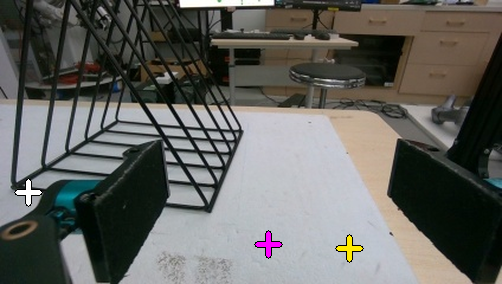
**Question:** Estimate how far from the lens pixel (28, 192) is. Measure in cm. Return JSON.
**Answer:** {"result_cm": 23.7}

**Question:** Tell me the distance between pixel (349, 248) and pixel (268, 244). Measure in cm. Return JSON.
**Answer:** {"result_cm": 6.0}

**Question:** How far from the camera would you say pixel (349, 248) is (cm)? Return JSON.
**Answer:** {"result_cm": 18.8}

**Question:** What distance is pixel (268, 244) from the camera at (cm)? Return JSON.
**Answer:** {"result_cm": 19.0}

